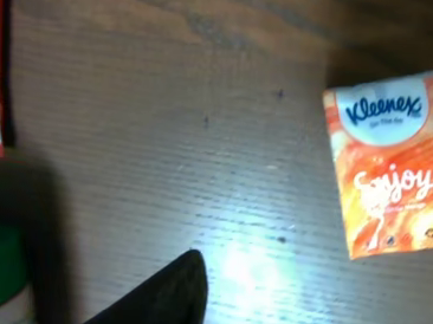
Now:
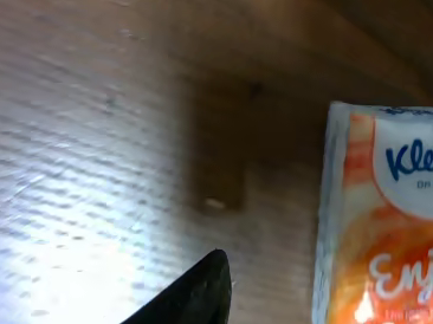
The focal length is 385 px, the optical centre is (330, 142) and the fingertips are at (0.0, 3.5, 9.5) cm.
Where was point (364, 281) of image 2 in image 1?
[354, 192]
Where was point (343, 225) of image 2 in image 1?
[335, 160]
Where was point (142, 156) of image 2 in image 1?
[228, 146]
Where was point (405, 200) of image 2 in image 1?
[365, 136]
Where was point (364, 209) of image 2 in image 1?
[342, 147]
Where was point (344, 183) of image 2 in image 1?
[328, 135]
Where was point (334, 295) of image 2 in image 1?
[339, 206]
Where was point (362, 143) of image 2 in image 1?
[331, 108]
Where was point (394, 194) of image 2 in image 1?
[357, 134]
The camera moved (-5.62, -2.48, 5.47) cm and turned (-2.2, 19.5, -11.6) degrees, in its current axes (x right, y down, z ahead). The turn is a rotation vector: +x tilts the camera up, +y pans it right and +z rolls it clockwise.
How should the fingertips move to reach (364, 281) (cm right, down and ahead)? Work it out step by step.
Match in image 1: (354, 192)
Lens distortion: small
With the camera's turn undone = (354, 192) rotated by (2.2, -19.5, 11.6) degrees = (212, 169)
Disparity in x = 212 − 364 = -152 px
Pixels from centre = 212 − 330 = -118 px
Depth = (focal length × move right − pixels from centre × move ahead) ÷ disparity = (385 × (-5.62) − (-118) × 5.47) ÷ (-152) = (-2163.7 − (-645.46)) ÷ (-152) = -1518.24 ÷ (-152) = 10.0 cm
Right of the camera = (x − centre x) × depth ÷ focal length = (364 − 330) × 10.0 ÷ 385 = 0.9 cm
Down from the camera = (y − centre y) × depth ÷ focal length = (281 − 142) × 10.0 ÷ 385 = 3.6 cm
Offset = (right, down, depth) − fingertips = (0.9, 3.6, 10.0) − (0.0, 3.5, 9.5) = (0.9, 0.1, 0.5) cm
Would closing now pinch that exact spot? yes
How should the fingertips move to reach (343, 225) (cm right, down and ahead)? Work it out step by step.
Match in image 1: (335, 160)
Lens distortion: small
With the camera's turn undone = (335, 160) rotated by (2.2, -19.5, 11.6) degrees = (198, 133)
Disparity in x = 198 − 343 = -145 px
Pixels from centre = 198 − 330 = -132 px
Depth = (focal length × move right − pixels from centre × move ahead) ÷ disparity = (385 × (-5.62) − (-132) × 5.47) ÷ (-145) = (-2163.7 − (-722.04)) ÷ (-145) = -1441.66 ÷ (-145) = 9.9 cm
Right of the camera = (x − centre x) × depth ÷ focal length = (343 − 330) × 9.9 ÷ 385 = 0.3 cm
Down from the camera = (y − centre y) × depth ÷ focal length = (225 − 142) × 9.9 ÷ 385 = 2.1 cm
Offset = (right, down, depth) − fingertips = (0.3, 2.1, 9.9) − (0.0, 3.5, 9.5) = (0.3, -1.4, 0.4) cm
Would closing now pinch that exact spot? maybe
